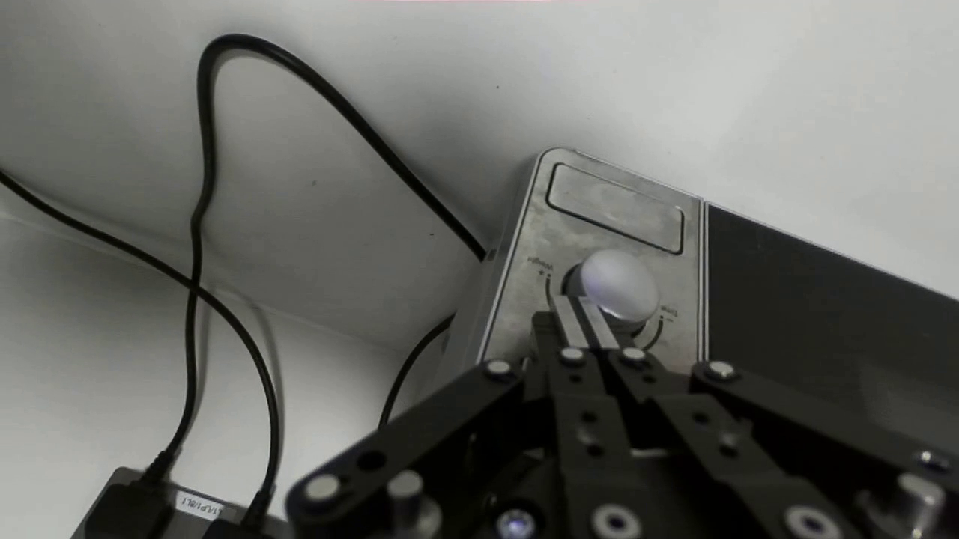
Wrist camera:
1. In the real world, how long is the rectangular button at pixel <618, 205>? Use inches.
2.4 inches
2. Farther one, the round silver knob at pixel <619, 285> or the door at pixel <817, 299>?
The door
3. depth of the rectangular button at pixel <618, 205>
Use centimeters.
21.7 centimeters
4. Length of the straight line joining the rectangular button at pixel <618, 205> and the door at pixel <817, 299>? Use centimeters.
9.4 centimeters
